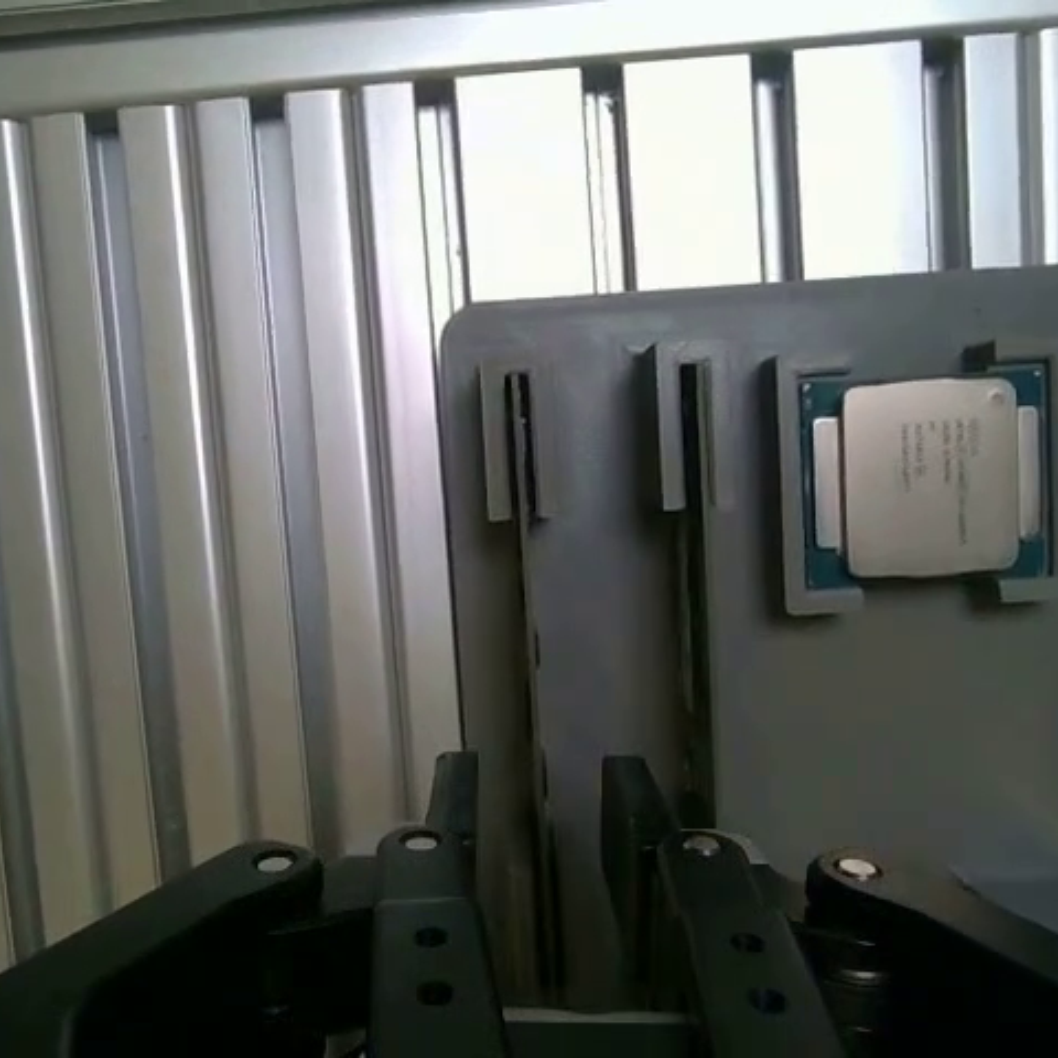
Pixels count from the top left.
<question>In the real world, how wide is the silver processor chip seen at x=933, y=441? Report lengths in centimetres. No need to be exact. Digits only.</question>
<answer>4</answer>
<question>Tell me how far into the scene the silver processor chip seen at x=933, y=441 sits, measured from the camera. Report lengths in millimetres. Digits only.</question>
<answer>185</answer>
